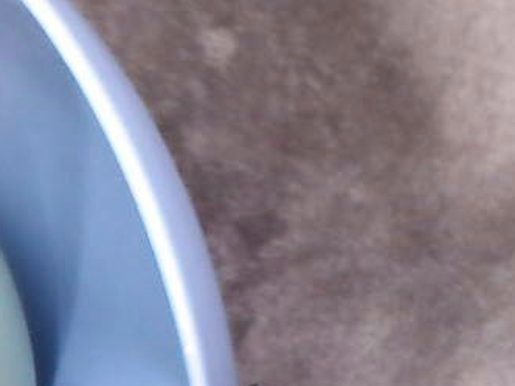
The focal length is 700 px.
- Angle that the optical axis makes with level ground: 62°
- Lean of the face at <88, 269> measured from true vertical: 81°
